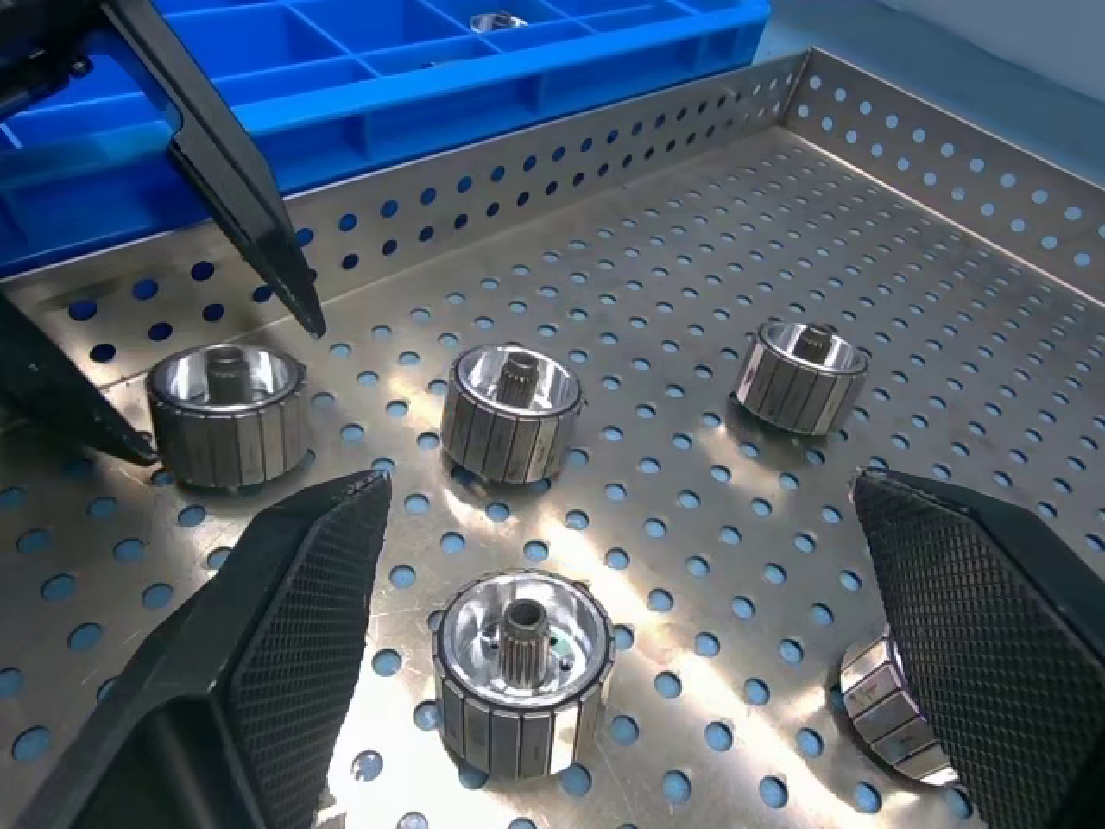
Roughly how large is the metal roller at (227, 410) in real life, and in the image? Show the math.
Real size ≈ 3.6 cm
Opposite edges: (227, 346), (227, 486)
Apparent size = 486 - 346 = 140 px
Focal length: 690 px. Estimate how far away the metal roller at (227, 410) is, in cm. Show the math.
Distance = focal length × real size / apparent size = 690 × 3.6 / 140 = 17.7 cm
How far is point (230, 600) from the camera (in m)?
0.06
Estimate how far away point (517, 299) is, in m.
0.25
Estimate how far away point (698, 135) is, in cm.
34.0
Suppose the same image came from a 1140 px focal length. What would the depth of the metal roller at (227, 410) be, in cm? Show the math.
Distance = focal length × real size / apparent size = 1140 × 3.6 / 140 = 29.3 cm
